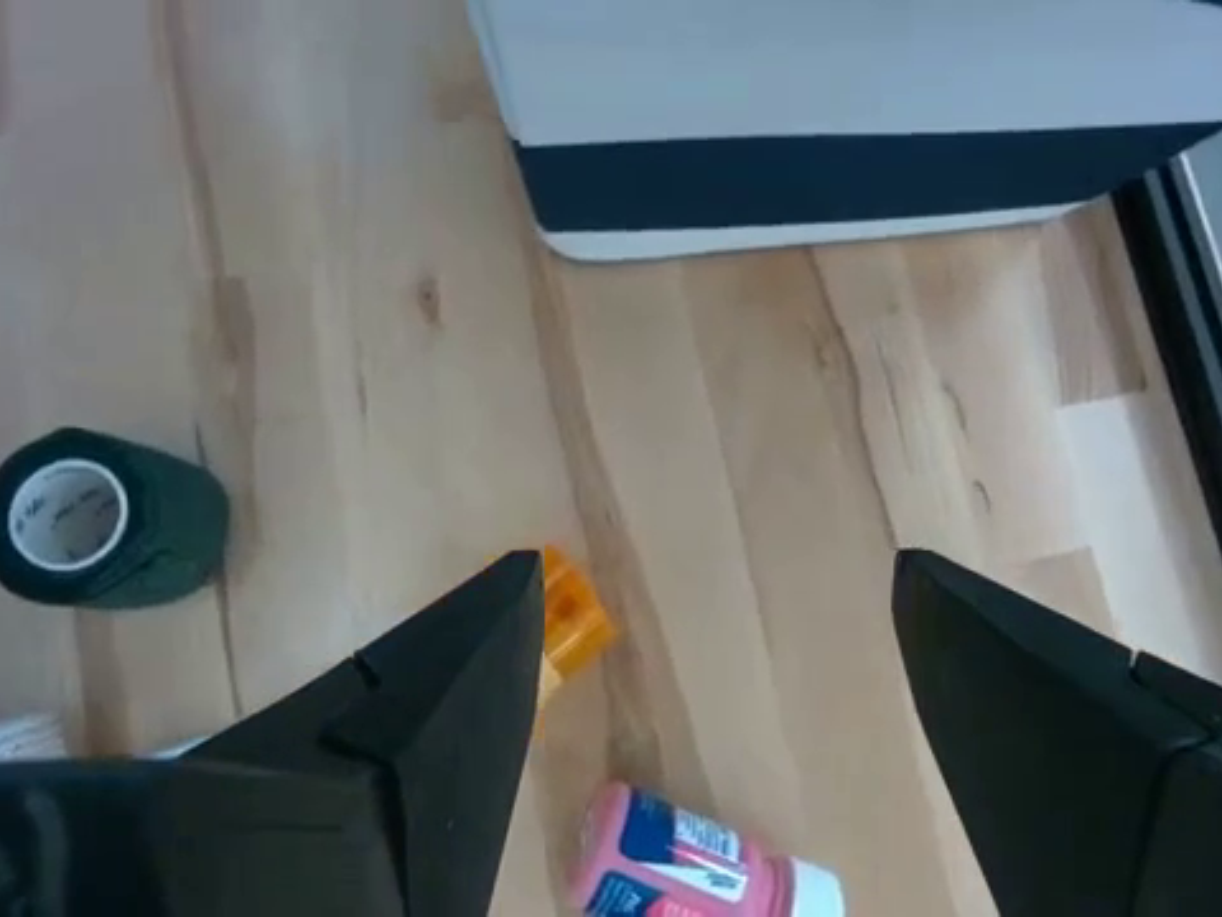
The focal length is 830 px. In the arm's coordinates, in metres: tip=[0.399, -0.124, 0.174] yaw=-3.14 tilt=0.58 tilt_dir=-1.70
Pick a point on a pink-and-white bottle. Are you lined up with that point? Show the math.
Pink-and-white bottle: pixel (693, 864)
Where the gripper would land: (648, 624)
Offset right in the image ~ 0.011 m
Offset up in the image ~ -0.070 m
Image right, in the arm's axes = (cos(yaw), sin(yaw)) = (cos(-3.14), sin(-3.14)) = (-1.000, -0.002)
Image up, in the arm's axes = (-sin(yaw), cos(yaw)) = (0.002, -1.000)
Move = offset right * image right + offset up * image up = 0.011 * (-1.000, -0.002) + (-0.070) * (0.002, -1.000) = (-0.011, 0.070) m
New position = tip + move = (0.399, -0.124) + (-0.011, 0.070) = (0.388, -0.054) m
Length of the move = sqrt((-0.011)**2 + 0.070**2) = 0.071 m
Lined up (within 0.02 m)? 0.071 >= 0.02, so no
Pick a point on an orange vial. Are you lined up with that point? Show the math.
Orange vial: pixel (574, 612)
Where the gripper would land: (648, 624)
Offset right in the image ~ -0.026 m
Offset up in the image ~ 0.002 m
Image right, in the arm's axes = (cos(yaw), sin(yaw)) = (cos(-3.14), sin(-3.14)) = (-1.000, -0.002)
Image up, in the arm's axes = (-sin(yaw), cos(yaw)) = (0.002, -1.000)
Move = offset right * image right + offset up * image up = -0.026 * (-1.000, -0.002) + 0.002 * (0.002, -1.000) = (0.026, -0.002) m
New position = tip + move = (0.399, -0.124) + (0.026, -0.002) = (0.425, -0.126) m
Length of the move = sqrt(0.026**2 + (-0.002)**2) = 0.026 m
Lined up (within 0.02 m)? 0.026 >= 0.02, so no
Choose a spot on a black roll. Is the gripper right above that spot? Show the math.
Black roll: pixel (95, 520)
Where the gripper would land: (648, 624)
Offset right in the image ~ -0.161 m
Offset up in the image ~ 0.025 m
Image right, in the arm's axes = (cos(yaw), sin(yaw)) = (cos(-3.14), sin(-3.14)) = (-1.000, -0.002)
Image up, in the arm's axes = (-sin(yaw), cos(yaw)) = (0.002, -1.000)
Move = offset right * image right + offset up * image up = -0.161 * (-1.000, -0.002) + 0.025 * (0.002, -1.000) = (0.161, -0.025) m
New position = tip + move = (0.399, -0.124) + (0.161, -0.025) = (0.560, -0.149) m
Length of the move = sqrt(0.161**2 + (-0.025)**2) = 0.163 m
Lined up (within 0.02 m)? 0.163 >= 0.02, so no
